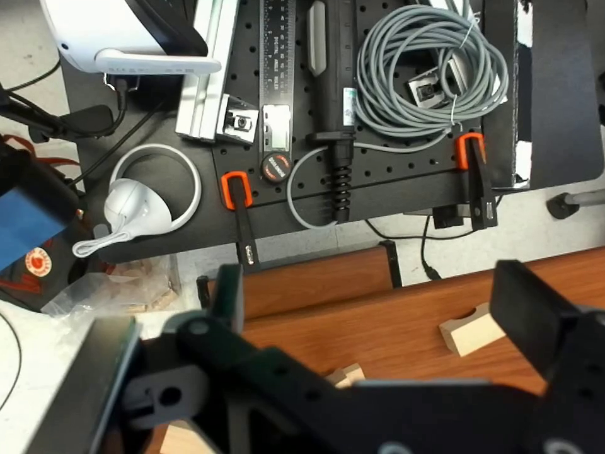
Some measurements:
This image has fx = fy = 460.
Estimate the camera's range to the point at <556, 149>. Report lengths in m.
about 0.562 m

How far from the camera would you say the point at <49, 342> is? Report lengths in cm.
about 122.8 cm

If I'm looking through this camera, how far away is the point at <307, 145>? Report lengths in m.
about 0.511 m

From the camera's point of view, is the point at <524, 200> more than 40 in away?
yes

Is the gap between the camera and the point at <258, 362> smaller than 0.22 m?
yes

